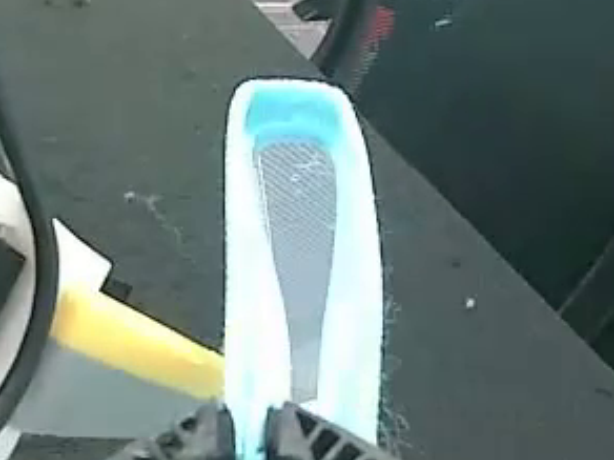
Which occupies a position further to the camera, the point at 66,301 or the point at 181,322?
the point at 181,322

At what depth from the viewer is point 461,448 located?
1.395 ft

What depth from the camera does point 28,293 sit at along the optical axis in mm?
145

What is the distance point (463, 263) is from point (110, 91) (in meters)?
0.21

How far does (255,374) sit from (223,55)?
45.5 cm

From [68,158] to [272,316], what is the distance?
332mm

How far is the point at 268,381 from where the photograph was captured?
0.14 meters

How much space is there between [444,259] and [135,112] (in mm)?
183

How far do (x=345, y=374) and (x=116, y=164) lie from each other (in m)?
0.34

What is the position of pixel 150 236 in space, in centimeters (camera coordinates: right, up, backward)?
(-7.3, -0.3, -44.2)

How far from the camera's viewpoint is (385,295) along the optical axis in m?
0.48

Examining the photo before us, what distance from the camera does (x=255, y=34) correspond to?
0.60 meters

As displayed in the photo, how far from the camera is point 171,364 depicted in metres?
0.18

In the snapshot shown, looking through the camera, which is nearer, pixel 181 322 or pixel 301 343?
pixel 301 343

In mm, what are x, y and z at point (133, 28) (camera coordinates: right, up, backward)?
(-100, 117, -557)

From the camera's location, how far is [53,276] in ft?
0.47

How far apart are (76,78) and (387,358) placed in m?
0.22

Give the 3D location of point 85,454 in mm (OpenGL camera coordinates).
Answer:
(-82, -83, -349)

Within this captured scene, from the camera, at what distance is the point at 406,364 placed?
448 millimetres

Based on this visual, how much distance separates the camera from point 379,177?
1.798 feet
